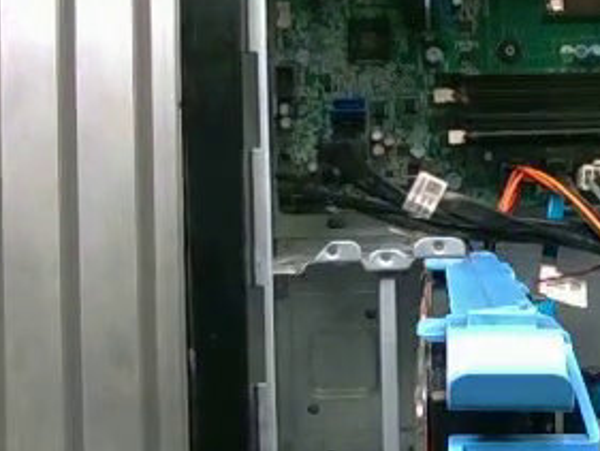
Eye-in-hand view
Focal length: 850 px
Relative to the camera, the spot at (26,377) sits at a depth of 47.1 centimeters.
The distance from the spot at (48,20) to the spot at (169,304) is 16.3 centimeters.
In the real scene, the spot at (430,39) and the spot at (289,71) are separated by 7.3 centimeters, point to point.
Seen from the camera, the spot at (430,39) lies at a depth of 42.3 centimeters.
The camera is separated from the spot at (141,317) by 46.2 centimeters.
